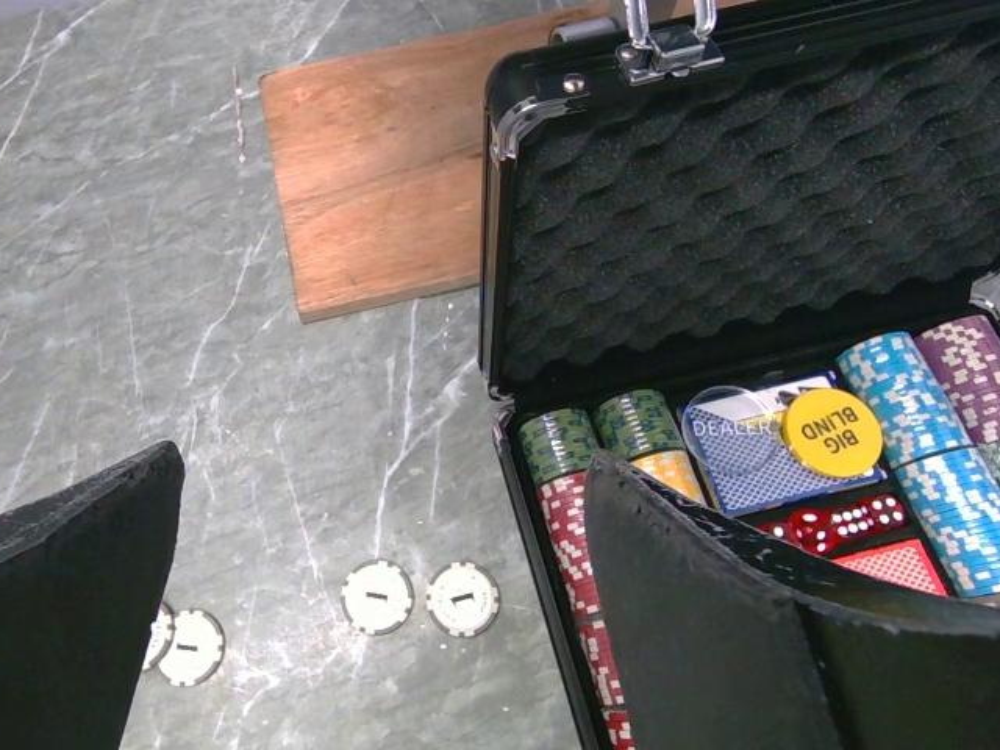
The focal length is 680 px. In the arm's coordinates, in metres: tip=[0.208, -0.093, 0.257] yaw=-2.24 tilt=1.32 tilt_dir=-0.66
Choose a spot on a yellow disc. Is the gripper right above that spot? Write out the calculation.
Yellow disc: at (828, 422)
Spot straight below the gripper: (420, 599)
Error right in the picture ≈ 0.223 m
Error up in the picture ≈ 0.087 m
Picture right, in the arm's axes = (cos(yaw), sin(yaw)) = (cos(-2.24), sin(-2.24)) = (-0.620, -0.784)
Picture up, in the arm's axes = (-sin(yaw), cos(yaw)) = (0.784, -0.620)
Move = error right × picture right + error up × picture up = 0.223 × (-0.620, -0.784) + 0.087 × (0.784, -0.620) = (-0.070, -0.229) m
Target = tip + move = (0.208, -0.093) + (-0.070, -0.229) = (0.138, -0.322) m
Distance to move = √((-0.070)² + (-0.229)²) = 0.239 m
Lined up (within 0.02 m)? 0.239 ≥ 0.02, so no
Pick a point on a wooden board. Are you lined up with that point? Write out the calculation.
Wooden board: at (372, 113)
Spot straight below the gripper: (420, 599)
Error right in the picture ≈ -0.037 m
Error up in the picture ≈ 0.346 m
Picture right, in the arm's axes = (cos(yaw), sin(yaw)) = (cos(-2.24), sin(-2.24)) = (-0.620, -0.784)
Picture up, in the arm's axes = (-sin(yaw), cos(yaw)) = (0.784, -0.620)
Move = error right × picture right + error up × picture up = -0.037 × (-0.620, -0.784) + 0.346 × (0.784, -0.620) = (0.294, -0.186) m
Target = tip + move = (0.208, -0.093) + (0.294, -0.186) = (0.502, -0.279) m
Distance to move = √(0.294² + (-0.186)²) = 0.348 m
Lined up (within 0.02 m)? 0.348 ≥ 0.02, so no
